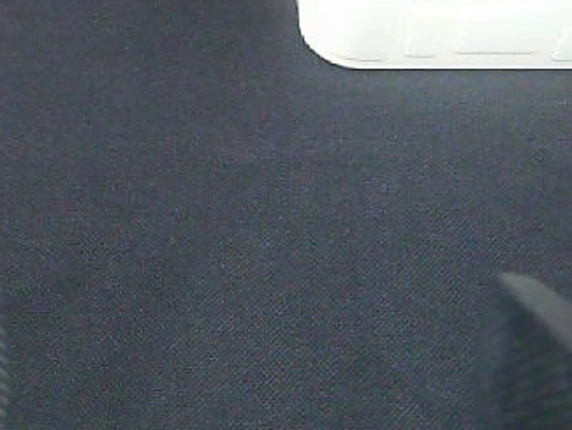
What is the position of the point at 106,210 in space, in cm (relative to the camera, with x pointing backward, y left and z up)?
(-40.4, 8.3, 0.2)

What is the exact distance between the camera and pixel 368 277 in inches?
15.39

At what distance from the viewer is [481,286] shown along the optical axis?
0.39m

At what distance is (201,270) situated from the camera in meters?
0.39

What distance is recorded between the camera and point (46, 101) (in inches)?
17.22

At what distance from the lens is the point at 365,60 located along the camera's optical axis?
44.6cm

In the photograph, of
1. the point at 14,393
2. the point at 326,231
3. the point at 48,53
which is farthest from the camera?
the point at 48,53

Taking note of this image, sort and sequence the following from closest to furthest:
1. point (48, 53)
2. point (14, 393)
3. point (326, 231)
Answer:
1. point (14, 393)
2. point (326, 231)
3. point (48, 53)

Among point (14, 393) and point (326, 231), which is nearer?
point (14, 393)

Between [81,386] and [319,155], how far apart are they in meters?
0.15

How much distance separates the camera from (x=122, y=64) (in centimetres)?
45.2

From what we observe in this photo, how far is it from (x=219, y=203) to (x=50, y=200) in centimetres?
7.9

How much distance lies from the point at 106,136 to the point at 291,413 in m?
0.16

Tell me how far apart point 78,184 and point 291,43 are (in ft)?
0.45

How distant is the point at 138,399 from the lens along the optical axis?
35.9 cm

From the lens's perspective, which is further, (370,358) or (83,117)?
(83,117)

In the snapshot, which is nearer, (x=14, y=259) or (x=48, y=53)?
(x=14, y=259)

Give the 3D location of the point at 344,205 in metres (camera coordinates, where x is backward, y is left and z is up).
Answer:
(-0.410, -0.027, 0.005)

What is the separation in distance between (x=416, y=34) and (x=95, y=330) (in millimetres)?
204

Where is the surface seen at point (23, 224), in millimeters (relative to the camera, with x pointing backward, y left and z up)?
(-399, 120, -5)

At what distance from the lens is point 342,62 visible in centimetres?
45.0

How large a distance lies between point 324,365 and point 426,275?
0.202ft

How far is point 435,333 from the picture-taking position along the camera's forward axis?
1.241 ft
